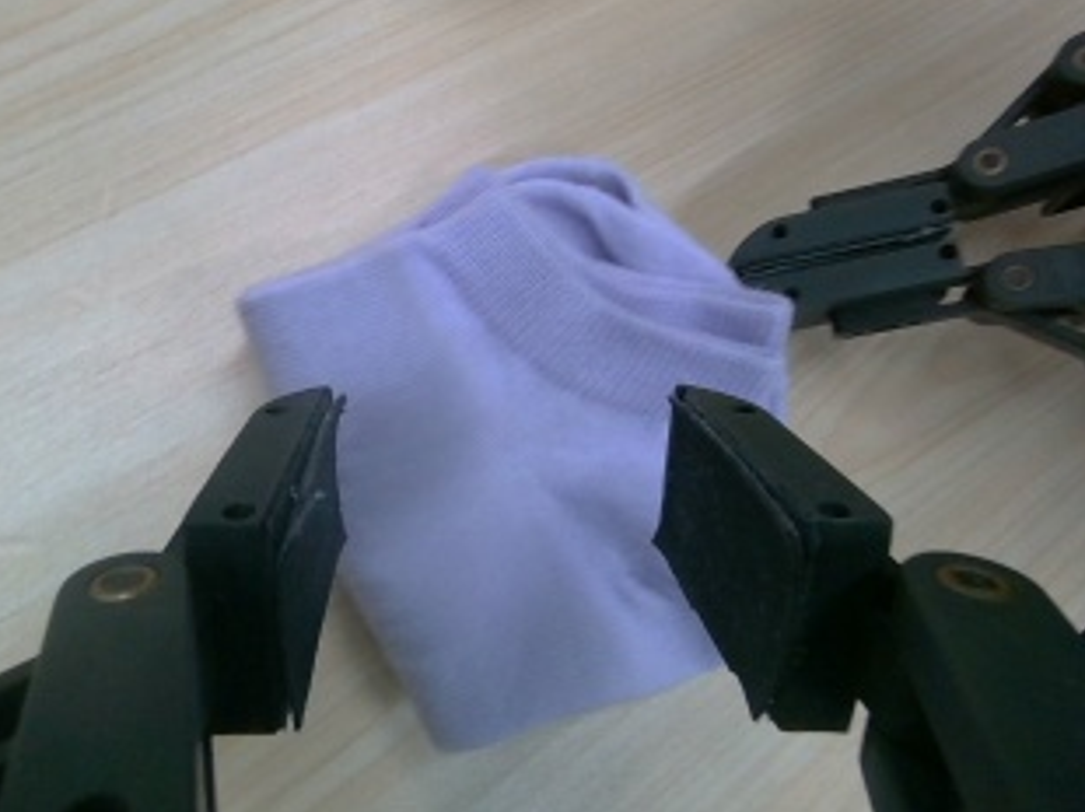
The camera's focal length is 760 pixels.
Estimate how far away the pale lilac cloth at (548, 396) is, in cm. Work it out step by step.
Real size ≈ 9.8 cm
Opposite edges: (465, 179), (661, 688)
Size in the image = √((661 − 465)² + (688 − 179)²) = 545 px
Distance = focal length × real size ÷ size in the image = 760 × 9.8 ÷ 545 = 13.7 cm
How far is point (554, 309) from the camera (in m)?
0.14
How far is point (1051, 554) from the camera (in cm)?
18.7
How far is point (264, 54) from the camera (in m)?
0.15
